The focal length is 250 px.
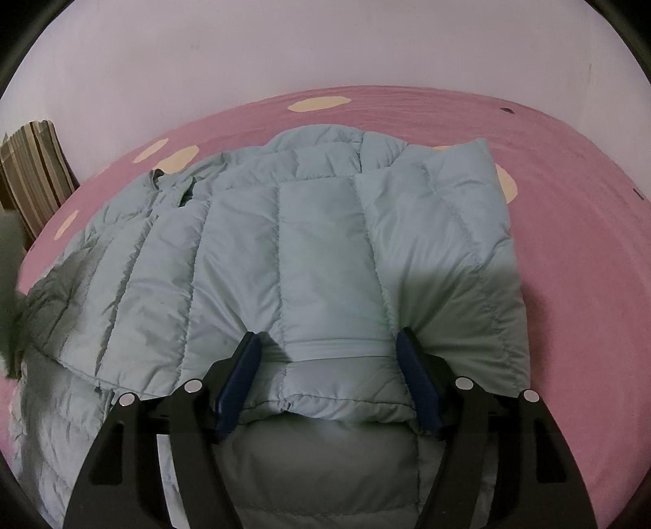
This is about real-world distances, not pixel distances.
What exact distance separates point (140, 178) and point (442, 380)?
0.379 metres

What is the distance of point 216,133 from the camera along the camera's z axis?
362mm

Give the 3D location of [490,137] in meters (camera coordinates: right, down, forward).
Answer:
(0.224, -0.188, 0.250)

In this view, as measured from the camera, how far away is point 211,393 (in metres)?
0.070

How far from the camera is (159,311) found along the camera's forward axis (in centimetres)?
12.6

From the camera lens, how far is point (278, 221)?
0.536 feet

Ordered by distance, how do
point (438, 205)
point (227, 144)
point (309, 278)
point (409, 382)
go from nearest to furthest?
1. point (409, 382)
2. point (309, 278)
3. point (438, 205)
4. point (227, 144)

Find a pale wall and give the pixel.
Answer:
(326, 49)

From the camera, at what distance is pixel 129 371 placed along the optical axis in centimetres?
10.4

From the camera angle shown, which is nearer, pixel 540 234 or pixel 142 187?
pixel 540 234

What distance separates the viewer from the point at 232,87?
1.501 ft

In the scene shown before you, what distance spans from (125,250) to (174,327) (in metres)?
0.115

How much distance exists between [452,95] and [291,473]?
0.638 m

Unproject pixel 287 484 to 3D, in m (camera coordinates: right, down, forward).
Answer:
(-0.016, 0.083, 0.070)

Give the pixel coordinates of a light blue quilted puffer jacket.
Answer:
(309, 244)

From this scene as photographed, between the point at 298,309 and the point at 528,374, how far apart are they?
128mm

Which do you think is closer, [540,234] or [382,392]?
[382,392]

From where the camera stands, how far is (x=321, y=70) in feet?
1.433

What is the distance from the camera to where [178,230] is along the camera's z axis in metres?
0.168
